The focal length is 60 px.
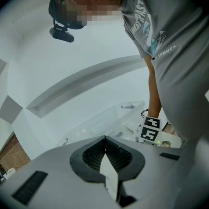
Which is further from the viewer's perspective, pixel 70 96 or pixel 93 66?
pixel 70 96

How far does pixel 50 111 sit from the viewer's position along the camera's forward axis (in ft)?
1.77

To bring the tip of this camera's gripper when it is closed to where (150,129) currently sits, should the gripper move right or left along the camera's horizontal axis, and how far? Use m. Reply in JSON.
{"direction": "right", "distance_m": 0.123}

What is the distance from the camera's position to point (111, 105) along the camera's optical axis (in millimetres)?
681

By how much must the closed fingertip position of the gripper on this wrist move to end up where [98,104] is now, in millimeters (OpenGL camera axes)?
(-68, 56, -540)

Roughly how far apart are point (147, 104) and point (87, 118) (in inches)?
32.48

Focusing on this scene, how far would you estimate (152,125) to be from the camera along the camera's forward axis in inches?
5.88

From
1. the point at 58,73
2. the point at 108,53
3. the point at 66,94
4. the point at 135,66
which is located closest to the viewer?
the point at 58,73

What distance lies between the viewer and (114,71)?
0.67 meters

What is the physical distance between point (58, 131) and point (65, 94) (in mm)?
417

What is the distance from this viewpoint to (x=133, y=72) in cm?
72.1

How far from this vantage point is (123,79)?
694mm

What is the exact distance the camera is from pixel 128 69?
27.66 inches

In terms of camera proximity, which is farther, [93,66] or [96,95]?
[96,95]

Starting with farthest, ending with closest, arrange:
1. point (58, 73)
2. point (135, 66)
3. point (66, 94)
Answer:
point (135, 66)
point (66, 94)
point (58, 73)

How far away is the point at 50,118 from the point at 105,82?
2.395 feet

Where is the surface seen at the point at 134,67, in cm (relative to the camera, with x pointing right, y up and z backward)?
(40.2, 50.6, -71.9)

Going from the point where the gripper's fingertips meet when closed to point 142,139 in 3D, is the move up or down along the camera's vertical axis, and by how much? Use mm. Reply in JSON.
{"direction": "down", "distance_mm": 70}

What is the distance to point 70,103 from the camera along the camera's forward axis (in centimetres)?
58.7

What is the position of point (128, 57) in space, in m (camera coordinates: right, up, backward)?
(0.272, 0.539, -0.582)

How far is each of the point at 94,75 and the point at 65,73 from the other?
0.29 m

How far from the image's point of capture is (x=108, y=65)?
606 millimetres

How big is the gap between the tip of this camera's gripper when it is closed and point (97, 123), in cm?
56.9

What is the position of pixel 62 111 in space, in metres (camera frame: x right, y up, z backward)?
(-0.441, -0.070, -0.571)

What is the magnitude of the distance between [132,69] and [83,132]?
3.202 feet

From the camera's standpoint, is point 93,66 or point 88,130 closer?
point 93,66

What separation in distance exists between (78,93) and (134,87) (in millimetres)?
680
